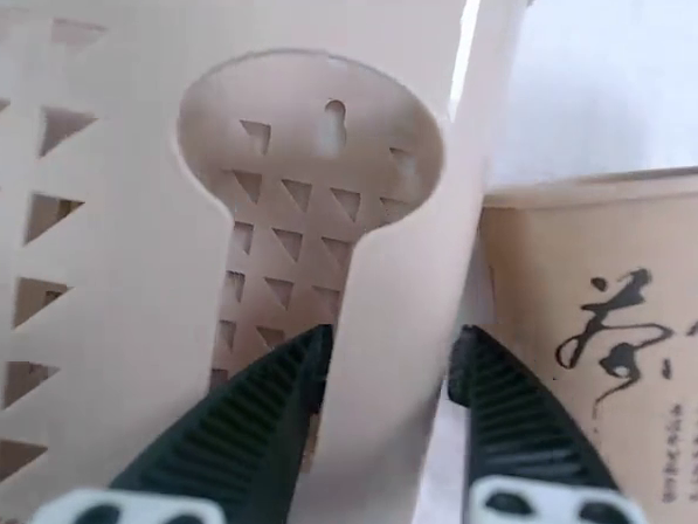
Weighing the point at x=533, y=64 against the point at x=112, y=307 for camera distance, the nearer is the point at x=112, y=307.
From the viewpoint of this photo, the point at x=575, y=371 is 10.8 cm away.
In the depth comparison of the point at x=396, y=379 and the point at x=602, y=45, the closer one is the point at x=396, y=379.
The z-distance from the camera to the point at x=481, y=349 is 11.8 cm.
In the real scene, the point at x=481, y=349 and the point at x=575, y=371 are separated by 2.0 cm, point to point.
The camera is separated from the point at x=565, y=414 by 9.4 cm.
